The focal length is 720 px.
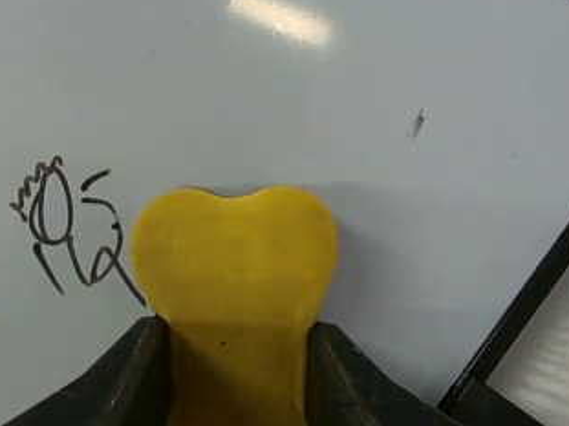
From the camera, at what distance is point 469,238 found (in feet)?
0.53

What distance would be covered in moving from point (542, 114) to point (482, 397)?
64 mm

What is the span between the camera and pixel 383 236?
0.534ft

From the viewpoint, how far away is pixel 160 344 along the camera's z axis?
13.0 cm

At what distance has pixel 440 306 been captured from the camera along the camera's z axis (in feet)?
0.54

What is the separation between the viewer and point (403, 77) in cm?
16.0

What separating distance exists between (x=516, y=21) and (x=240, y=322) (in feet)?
0.29

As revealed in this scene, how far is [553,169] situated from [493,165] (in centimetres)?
1.3

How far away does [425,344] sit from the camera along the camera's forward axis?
6.47 inches

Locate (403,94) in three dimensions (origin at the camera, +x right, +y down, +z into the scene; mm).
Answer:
(26, -26, 161)

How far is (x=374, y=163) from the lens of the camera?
162 millimetres

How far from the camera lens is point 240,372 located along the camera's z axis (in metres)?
0.13

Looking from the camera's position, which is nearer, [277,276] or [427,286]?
[277,276]

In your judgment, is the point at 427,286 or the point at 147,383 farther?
the point at 427,286

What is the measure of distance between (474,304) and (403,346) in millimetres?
18

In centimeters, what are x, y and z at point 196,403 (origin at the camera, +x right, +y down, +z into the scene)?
(-1.7, 3.6, 13.5)
